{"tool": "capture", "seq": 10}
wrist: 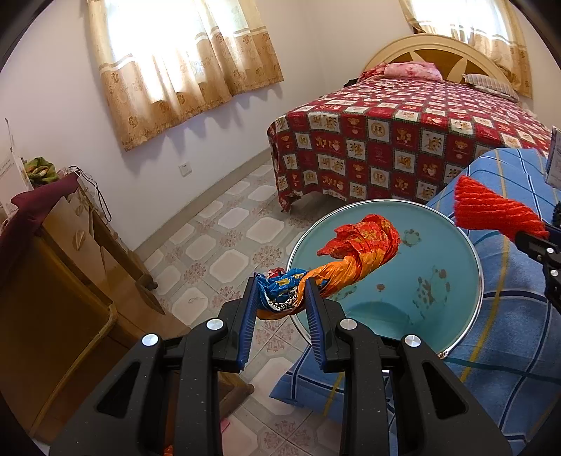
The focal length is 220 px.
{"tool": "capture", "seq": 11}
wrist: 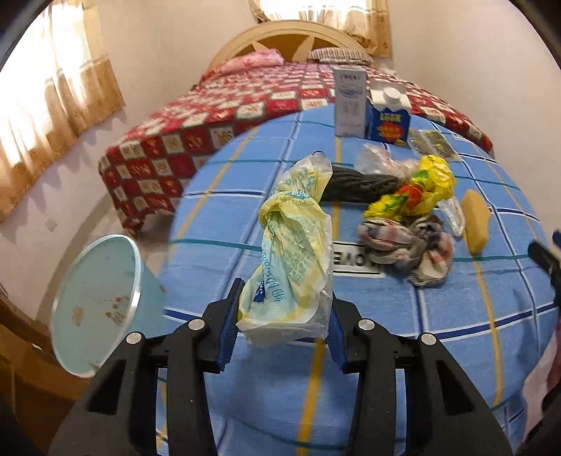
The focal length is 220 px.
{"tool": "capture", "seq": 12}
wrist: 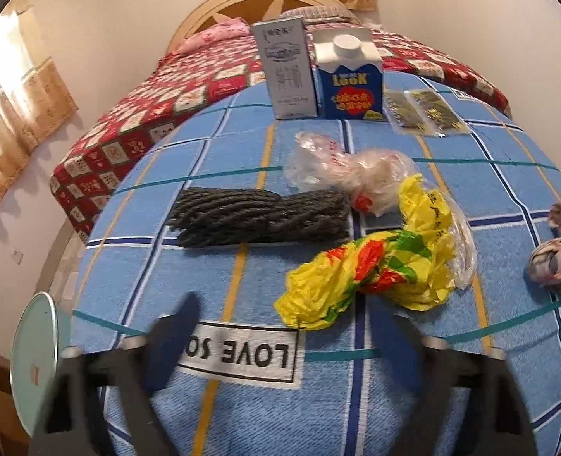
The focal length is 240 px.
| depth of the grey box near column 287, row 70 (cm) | 23 |
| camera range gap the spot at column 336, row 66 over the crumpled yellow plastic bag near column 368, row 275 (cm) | 9 |
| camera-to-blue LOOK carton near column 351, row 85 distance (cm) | 22 |
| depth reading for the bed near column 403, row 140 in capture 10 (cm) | 59 |
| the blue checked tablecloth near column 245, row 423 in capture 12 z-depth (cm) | 9 |
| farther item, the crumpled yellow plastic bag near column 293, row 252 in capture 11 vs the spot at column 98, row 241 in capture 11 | spot at column 98, row 241 in capture 11 |
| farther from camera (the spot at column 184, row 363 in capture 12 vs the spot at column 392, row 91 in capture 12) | spot at column 392, row 91 in capture 12 |
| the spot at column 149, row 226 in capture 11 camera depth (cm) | 117 |
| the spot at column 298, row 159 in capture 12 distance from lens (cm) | 17 |
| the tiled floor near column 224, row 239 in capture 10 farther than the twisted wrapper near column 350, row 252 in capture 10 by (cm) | 115 |
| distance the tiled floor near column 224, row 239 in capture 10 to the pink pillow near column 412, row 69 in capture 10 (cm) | 216 |
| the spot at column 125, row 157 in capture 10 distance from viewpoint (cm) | 105 |
